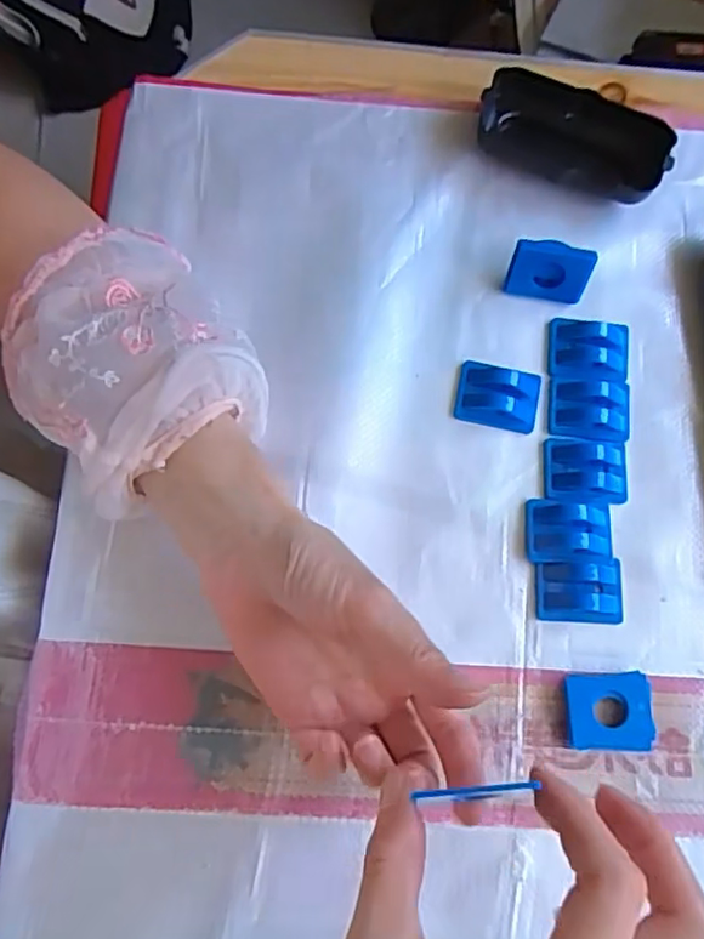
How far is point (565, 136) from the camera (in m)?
0.406
